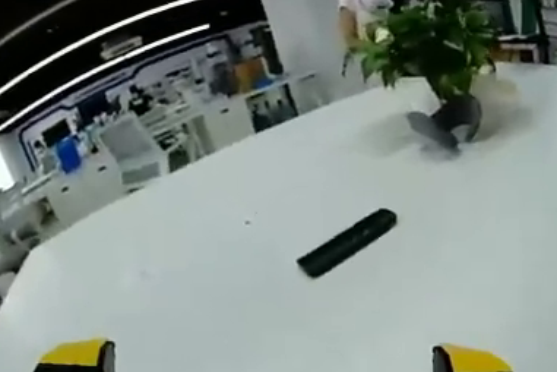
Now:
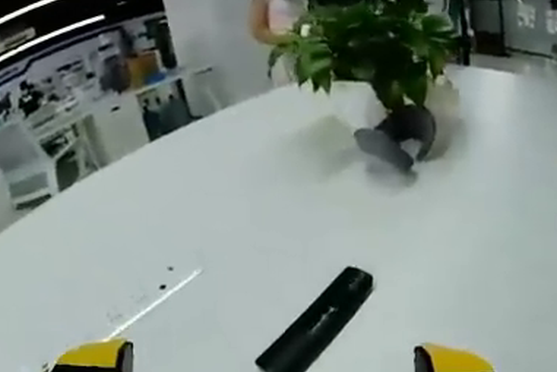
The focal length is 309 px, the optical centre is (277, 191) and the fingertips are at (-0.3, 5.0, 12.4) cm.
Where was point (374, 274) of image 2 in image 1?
[402, 217]
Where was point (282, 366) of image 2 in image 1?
[316, 267]
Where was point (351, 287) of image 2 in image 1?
[379, 221]
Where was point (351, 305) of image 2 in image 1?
[377, 232]
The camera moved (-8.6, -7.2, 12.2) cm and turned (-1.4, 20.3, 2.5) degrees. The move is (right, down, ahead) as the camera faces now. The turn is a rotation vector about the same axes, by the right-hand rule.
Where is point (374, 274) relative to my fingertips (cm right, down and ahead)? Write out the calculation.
Match in image 1: (402, 217)
Lens distortion: small
Corrected for the turn = (402, 217) rotated by (1.4, -20.3, -2.5) degrees = (287, 205)
Parallax in x = 287 − 374 = -87 px
Pixels from centre = 287 − 277 = 10 px
Depth = (focal length × move right − pixels from centre × move ahead) / parallax = (309 × (-8.6) − 10 × 12.2) / (-87) = (-2657.4 − 122) / (-87) = -2779.4 / (-87) = 31.9 cm
Right of the camera ≈ 10.7 cm
Down from the camera ≈ 9.1 cm
Offset = (right, down, depth) − fingertips = (10.7, 9.1, 31.9) − (-0.3, 5.0, 12.4) = (11.0, 4.1, 19.5) cm
Would closing now pinch that exact spot? no
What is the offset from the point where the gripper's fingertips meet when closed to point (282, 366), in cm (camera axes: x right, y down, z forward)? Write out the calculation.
Match in image 1: (316, 267)
Lens distortion: too large to triangulate
Depth ≈ 24.3 cm
Right of the camera ≈ 0.5 cm
Down from the camera ≈ 15.5 cm
Offset = (right, down, depth) − fingertips = (0.5, 15.5, 24.3) − (-0.3, 5.0, 12.4) = (0.8, 10.5, 11.9) cm
Would closing now pinch that exact spot? no
